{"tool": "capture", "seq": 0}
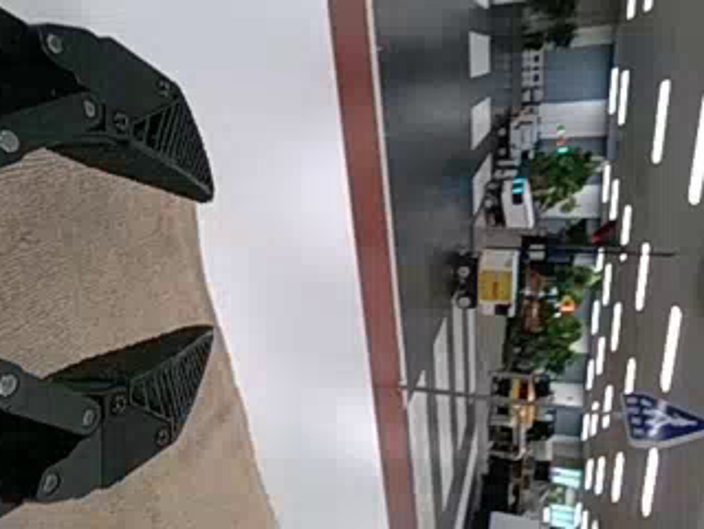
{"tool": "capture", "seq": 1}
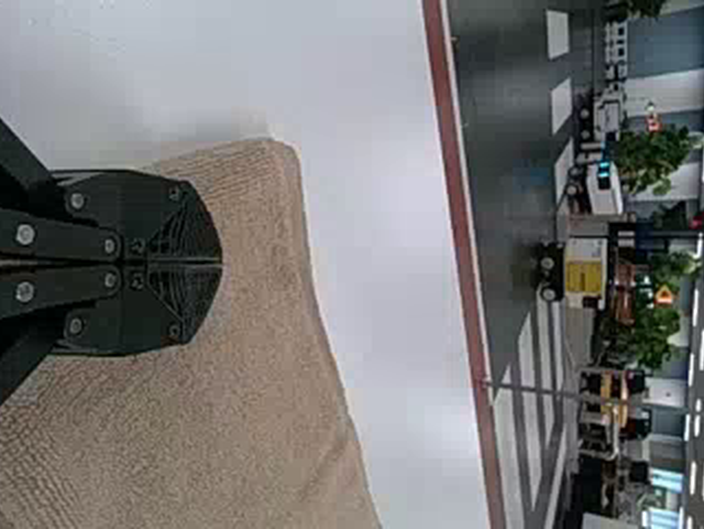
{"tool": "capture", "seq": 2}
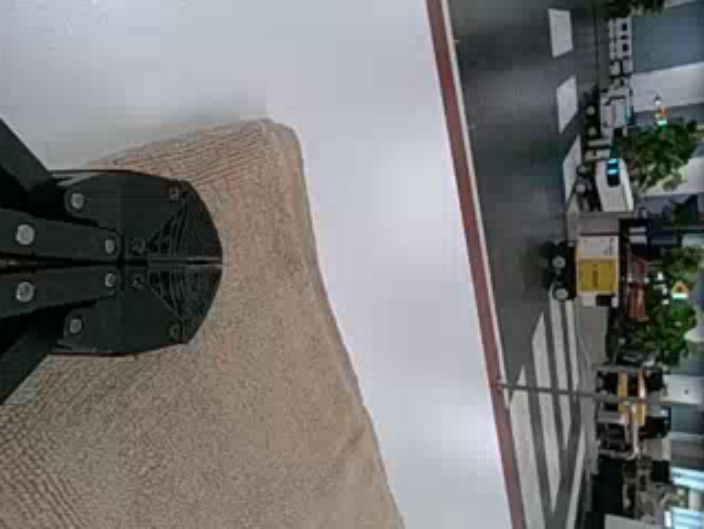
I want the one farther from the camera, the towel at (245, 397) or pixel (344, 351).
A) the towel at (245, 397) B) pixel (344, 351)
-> B) pixel (344, 351)
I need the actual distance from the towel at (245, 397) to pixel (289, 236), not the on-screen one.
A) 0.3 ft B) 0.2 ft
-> A) 0.3 ft
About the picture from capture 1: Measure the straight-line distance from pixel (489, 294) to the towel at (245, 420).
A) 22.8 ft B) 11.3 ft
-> B) 11.3 ft
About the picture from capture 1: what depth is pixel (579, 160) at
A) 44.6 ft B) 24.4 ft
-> B) 24.4 ft
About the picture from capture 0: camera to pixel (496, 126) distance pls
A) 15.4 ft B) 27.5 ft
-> B) 27.5 ft
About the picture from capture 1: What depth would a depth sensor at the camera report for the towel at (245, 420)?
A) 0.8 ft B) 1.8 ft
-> A) 0.8 ft
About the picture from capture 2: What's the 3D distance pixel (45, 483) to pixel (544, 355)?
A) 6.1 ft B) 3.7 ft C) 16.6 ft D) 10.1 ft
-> C) 16.6 ft
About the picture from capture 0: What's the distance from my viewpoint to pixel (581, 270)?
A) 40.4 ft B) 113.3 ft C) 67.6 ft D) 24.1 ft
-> A) 40.4 ft
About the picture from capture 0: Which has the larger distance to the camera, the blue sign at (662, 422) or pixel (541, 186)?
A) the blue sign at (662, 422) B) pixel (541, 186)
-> B) pixel (541, 186)
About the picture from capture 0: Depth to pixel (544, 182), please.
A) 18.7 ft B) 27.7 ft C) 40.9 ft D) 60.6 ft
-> B) 27.7 ft
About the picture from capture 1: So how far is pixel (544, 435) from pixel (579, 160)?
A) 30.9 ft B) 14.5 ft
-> B) 14.5 ft
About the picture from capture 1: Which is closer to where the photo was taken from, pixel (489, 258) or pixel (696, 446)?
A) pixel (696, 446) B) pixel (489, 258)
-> B) pixel (489, 258)
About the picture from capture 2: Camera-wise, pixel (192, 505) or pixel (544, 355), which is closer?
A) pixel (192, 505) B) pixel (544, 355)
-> A) pixel (192, 505)
